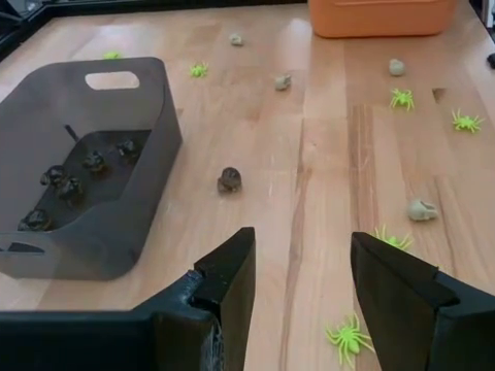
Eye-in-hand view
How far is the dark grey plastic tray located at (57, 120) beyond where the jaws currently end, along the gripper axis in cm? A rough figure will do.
The fingertips would draw even with the dark grey plastic tray located at (57, 120) after a forward move of 25 centimetres.
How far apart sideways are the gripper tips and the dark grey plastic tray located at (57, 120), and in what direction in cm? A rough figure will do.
Seen from the wrist camera, the dark grey plastic tray located at (57, 120) is offset from the fingertips by 23 centimetres to the left.
